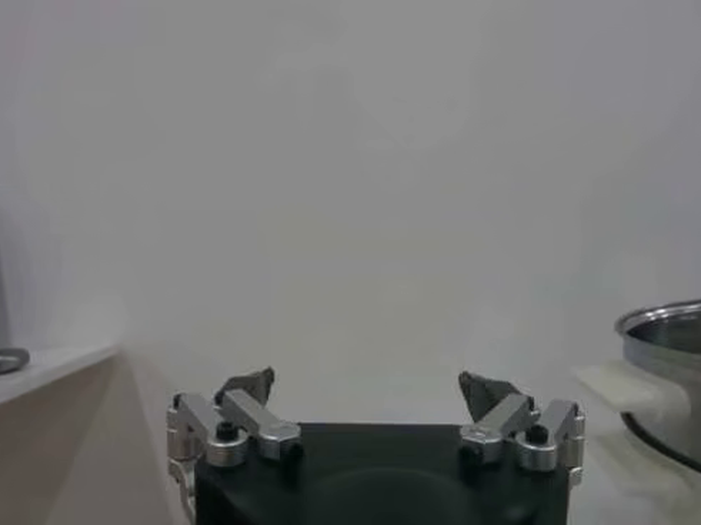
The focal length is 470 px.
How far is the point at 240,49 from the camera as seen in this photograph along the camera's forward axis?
26.13 inches

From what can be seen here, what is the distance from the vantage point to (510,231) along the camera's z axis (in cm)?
64.9

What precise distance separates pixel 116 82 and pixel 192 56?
0.384ft

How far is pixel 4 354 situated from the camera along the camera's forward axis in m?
0.560

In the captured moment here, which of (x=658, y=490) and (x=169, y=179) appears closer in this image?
(x=658, y=490)

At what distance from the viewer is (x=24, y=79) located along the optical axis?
0.684 metres

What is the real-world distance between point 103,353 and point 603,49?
80.8 centimetres

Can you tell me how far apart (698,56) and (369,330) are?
572 mm

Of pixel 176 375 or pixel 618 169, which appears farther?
pixel 176 375

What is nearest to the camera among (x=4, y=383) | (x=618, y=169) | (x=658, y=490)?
(x=658, y=490)

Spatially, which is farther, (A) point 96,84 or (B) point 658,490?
(A) point 96,84

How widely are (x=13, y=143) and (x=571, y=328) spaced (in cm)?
84.8

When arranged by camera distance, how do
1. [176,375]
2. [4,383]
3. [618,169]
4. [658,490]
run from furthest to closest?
[176,375] → [618,169] → [4,383] → [658,490]

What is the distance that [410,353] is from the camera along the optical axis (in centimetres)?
66.4

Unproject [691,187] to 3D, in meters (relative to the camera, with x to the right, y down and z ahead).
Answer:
(0.458, -0.100, 0.630)

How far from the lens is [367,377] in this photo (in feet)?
2.197

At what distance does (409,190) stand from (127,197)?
40.6cm

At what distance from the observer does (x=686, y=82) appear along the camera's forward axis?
0.627 m

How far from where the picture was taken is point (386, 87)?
653 millimetres

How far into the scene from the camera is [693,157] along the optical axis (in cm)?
62.9

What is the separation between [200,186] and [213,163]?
0.037 m

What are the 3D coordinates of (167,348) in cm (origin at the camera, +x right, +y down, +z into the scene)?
(-26.9, 12.7, 68.9)

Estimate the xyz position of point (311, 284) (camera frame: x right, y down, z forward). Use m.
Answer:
(-0.055, 0.032, 0.670)
